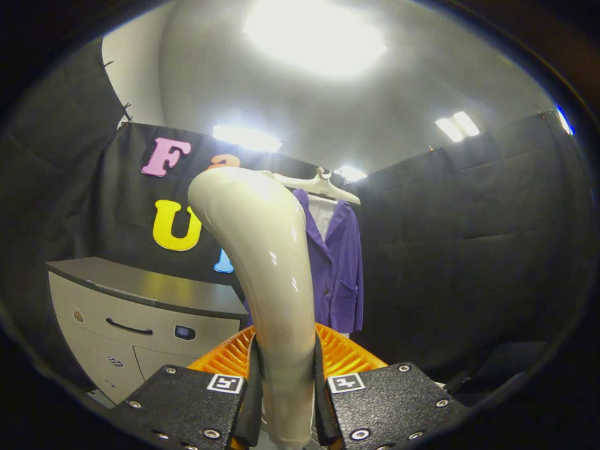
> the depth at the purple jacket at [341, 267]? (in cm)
71.5 centimetres
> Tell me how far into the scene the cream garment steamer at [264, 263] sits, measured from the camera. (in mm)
98 millimetres
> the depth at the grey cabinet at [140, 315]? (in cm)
30.0 centimetres
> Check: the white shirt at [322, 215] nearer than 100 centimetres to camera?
yes
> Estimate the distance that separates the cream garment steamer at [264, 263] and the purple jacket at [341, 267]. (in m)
0.656 metres
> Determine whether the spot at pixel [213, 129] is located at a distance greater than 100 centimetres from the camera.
yes
